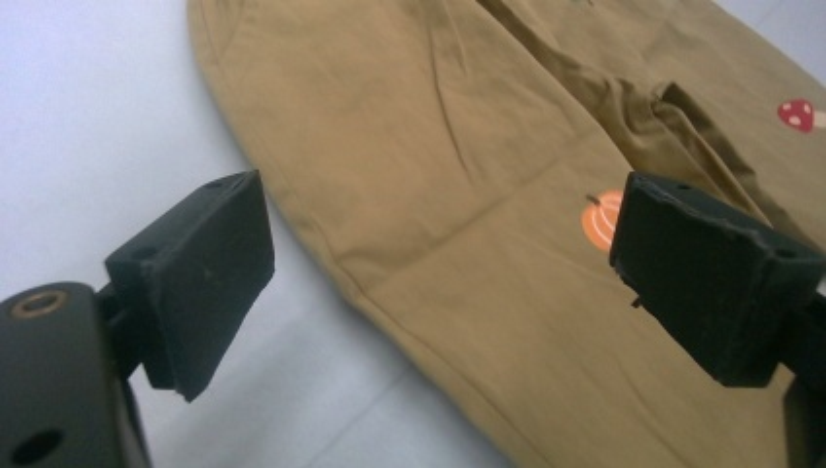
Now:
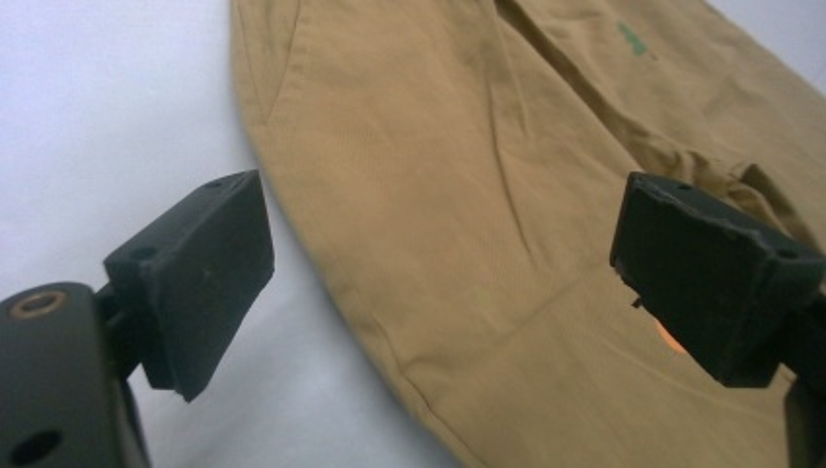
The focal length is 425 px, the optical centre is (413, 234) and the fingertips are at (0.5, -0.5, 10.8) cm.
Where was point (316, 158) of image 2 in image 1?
[265, 92]
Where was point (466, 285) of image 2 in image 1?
[404, 197]
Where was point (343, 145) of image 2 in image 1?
[291, 82]
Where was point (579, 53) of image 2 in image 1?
[516, 1]
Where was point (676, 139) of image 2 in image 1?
[608, 70]
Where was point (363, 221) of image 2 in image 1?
[306, 142]
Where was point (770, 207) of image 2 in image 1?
[690, 122]
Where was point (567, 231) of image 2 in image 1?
[501, 150]
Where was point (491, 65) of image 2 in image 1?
[431, 12]
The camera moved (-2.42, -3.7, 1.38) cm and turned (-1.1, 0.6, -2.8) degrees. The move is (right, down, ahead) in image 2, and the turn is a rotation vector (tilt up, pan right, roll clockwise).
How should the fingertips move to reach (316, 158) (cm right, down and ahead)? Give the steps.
In image 1: (265, 92)
Lens distortion: small
With the camera's turn undone = (265, 92) rotated by (1.1, -0.6, 2.8) degrees = (266, 75)
Shift in y = 75 - 158 = -83 px
Pixels from centre = 75 - 234 = -159 px
Depth = (focal length · move down - pixels from centre · move ahead) / shift = (425 · (-3.7) - (-159) · 1.38) / (-83) = (-1572.5 - (-219.42)) / (-83) = -1353.08 / (-83) = 16.3 cm
Right of the camera = (x - centre x) · depth / focal length = (316 - 413) · 16.3 / 425 = -3.7 cm
Down from the camera = (y - centre y) · depth / focal length = (158 - 234) · 16.3 / 425 = -2.9 cm
From the fingertips = (right, down, depth) - fingertips = (-3.7, -2.9, 16.3) - (0.5, -0.5, 10.8) = (-4.2, -2.4, 5.5) cm
Between the fingers? no
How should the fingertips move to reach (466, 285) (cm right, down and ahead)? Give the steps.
In image 1: (404, 197)
Lens distortion: small
With the camera's turn undone = (404, 197) rotated by (1.1, -0.6, 2.8) degrees = (402, 188)
Shift in y = 188 - 285 = -97 px
Pixels from centre = 188 - 234 = -46 px
Depth = (focal length · move down - pixels from centre · move ahead) / shift = (425 · (-3.7) - (-46) · 1.38) / (-97) = (-1572.5 - (-63.48)) / (-97) = -1509.02 / (-97) = 15.6 cm
Right of the camera = (x - centre x) · depth / focal length = (466 - 413) · 15.6 / 425 = 1.9 cm
Down from the camera = (y - centre y) · depth / focal length = (285 - 234) · 15.6 / 425 = 1.9 cm
From the fingertips = (right, down, depth) - fingertips = (1.9, 1.9, 15.6) - (0.5, -0.5, 10.8) = (1.4, 2.4, 4.8) cm
Between the fingers? no
